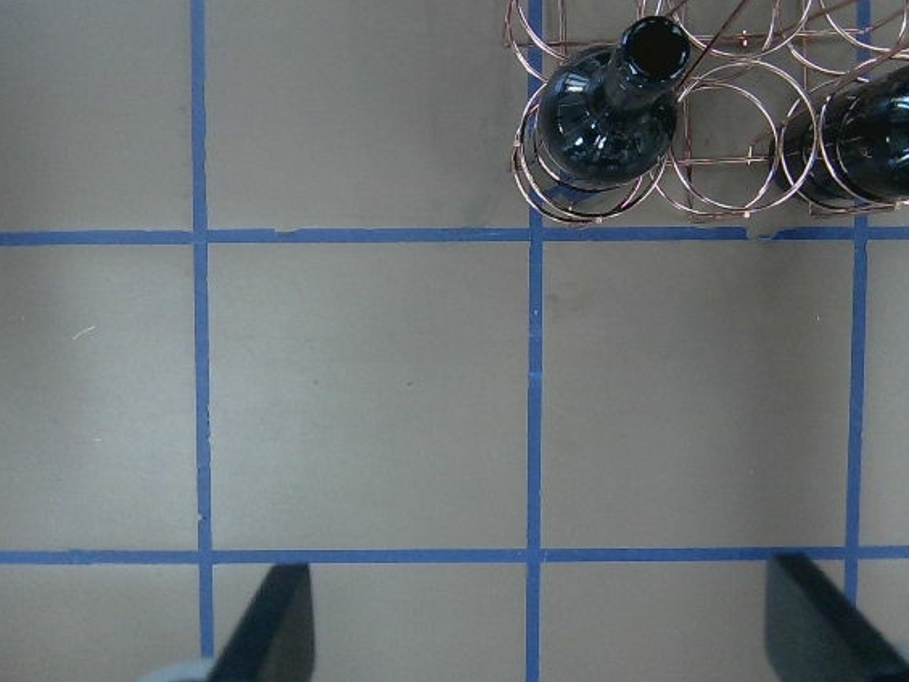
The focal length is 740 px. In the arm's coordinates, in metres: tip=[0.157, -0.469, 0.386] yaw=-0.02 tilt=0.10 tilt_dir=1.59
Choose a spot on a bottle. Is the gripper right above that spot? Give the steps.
Bottle: pixel (608, 106)
Spot straight below the gripper: (499, 380)
Error right in the picture ≈ 0.051 m
Error up in the picture ≈ 0.149 m
Picture right, in the arm's axes = (cos(yaw), sin(yaw)) = (cos(-0.02), sin(-0.02)) = (1.000, -0.020)
Picture up, in the arm's axes = (-sin(yaw), cos(yaw)) = (0.020, 1.000)
Move = error right × picture right + error up × picture up = 0.051 × (1.000, -0.020) + 0.149 × (0.020, 1.000) = (0.054, 0.148) m
Goal = tip + move = (0.157, -0.469) + (0.054, 0.148) = (0.211, -0.321) m
Distance to move = √(0.054² + 0.148²) = 0.158 m
Lined up (within 0.02 m)? 0.158 ≥ 0.02, so no
